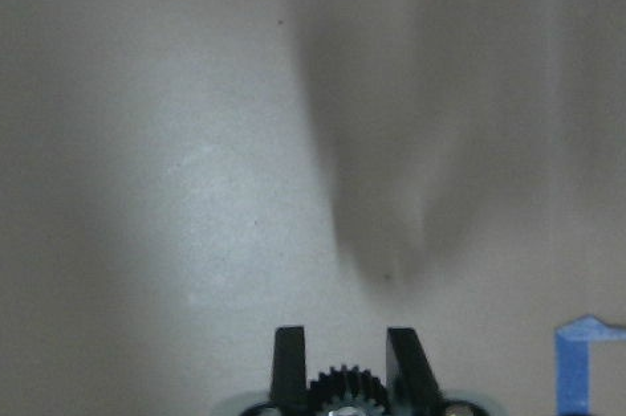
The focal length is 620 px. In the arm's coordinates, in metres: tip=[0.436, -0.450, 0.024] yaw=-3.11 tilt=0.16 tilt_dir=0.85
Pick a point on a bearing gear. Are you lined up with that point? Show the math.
Bearing gear: pixel (348, 399)
Where the gripper would land: (345, 366)
Error right in the picture ~ 0.001 m
Error up in the picture ~ -0.005 m
Picture right, in the arm's axes = (cos(yaw), sin(yaw)) = (cos(-3.11), sin(-3.11)) = (-1.000, -0.032)
Picture up, in the arm's axes = (-sin(yaw), cos(yaw)) = (0.032, -1.000)
Move = error right * picture right + error up * picture up = 0.001 * (-1.000, -0.032) + (-0.005) * (0.032, -1.000) = (-0.001, 0.005) m
Target = tip + move = (0.436, -0.450) + (-0.001, 0.005) = (0.435, -0.445) m
Distance to move = sqrt((-0.001)**2 + 0.005**2) = 0.005 m
Lined up (within 0.02 m)? 0.005 < 0.02, so yes
